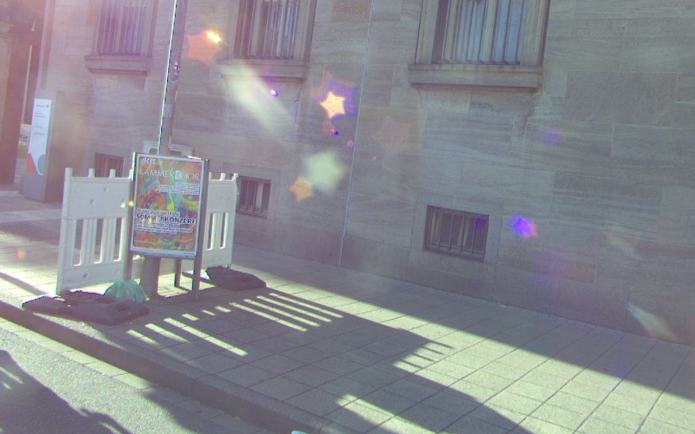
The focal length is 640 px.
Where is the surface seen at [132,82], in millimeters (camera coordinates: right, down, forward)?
(-3583, -2186, 11001)

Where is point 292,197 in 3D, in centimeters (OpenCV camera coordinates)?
(-75, -26, 897)

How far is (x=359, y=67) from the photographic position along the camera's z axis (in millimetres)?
8336

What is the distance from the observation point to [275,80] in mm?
9126

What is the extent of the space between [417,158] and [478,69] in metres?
1.29

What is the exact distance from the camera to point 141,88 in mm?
10943

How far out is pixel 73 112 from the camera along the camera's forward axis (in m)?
12.0

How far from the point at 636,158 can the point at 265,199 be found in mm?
5186

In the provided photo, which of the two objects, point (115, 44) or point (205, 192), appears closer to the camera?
point (205, 192)

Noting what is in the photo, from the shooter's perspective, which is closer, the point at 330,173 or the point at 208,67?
the point at 330,173

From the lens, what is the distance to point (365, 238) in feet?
27.1

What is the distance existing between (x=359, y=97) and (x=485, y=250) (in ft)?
8.43

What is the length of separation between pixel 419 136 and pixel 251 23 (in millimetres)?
3570

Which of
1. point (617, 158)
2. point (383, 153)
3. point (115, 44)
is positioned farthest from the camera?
point (115, 44)

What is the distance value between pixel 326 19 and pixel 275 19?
115cm

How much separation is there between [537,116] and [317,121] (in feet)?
10.1

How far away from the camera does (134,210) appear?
594 centimetres

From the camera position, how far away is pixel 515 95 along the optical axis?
705 centimetres

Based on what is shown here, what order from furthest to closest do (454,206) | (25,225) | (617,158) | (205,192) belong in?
(25,225)
(454,206)
(617,158)
(205,192)

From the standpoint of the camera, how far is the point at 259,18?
9.80 meters

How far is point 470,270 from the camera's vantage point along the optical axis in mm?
7375

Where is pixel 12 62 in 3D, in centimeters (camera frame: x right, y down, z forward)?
(-748, -337, 1487)

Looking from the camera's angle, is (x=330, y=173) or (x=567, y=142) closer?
(x=567, y=142)
